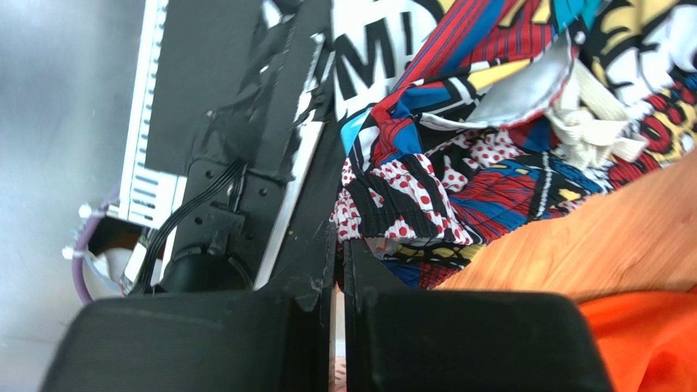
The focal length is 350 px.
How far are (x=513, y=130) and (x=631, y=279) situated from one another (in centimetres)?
21.3

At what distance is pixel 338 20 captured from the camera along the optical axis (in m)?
0.21

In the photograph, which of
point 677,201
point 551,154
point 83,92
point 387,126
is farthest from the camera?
point 677,201

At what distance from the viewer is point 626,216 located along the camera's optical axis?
0.920 feet

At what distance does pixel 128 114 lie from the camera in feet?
0.80

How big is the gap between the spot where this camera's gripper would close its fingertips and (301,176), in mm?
124

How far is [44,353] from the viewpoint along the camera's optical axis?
0.34 metres

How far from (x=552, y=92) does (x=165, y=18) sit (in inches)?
9.21

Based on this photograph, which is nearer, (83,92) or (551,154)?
(551,154)

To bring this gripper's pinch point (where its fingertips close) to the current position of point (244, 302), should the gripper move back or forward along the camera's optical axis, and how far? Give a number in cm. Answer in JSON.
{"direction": "back", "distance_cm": 11.5}

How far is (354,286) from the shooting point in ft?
0.27

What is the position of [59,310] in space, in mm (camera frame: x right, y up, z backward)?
(-258, -104, -315)

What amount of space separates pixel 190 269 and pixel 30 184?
0.475 feet

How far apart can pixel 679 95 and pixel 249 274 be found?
306 mm

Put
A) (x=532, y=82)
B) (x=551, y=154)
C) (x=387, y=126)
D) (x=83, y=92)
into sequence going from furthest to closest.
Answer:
(x=83, y=92), (x=551, y=154), (x=532, y=82), (x=387, y=126)

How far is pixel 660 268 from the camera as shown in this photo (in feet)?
0.98

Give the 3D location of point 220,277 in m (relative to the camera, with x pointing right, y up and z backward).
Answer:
(-0.089, -0.059, -0.252)

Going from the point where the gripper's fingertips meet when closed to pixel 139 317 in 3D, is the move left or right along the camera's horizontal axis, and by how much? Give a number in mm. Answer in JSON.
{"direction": "left", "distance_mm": 19}

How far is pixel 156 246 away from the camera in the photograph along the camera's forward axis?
0.915 ft

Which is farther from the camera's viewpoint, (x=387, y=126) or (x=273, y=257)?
(x=273, y=257)

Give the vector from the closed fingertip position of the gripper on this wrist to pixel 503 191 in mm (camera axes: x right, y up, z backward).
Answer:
(87, 19, -39)

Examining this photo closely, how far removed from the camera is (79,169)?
0.855 feet

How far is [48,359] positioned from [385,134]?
0.40m

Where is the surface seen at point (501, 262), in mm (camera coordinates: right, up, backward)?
(133, -58, -297)

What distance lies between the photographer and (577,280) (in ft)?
1.00

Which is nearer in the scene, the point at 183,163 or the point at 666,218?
the point at 183,163

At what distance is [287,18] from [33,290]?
31.8 cm
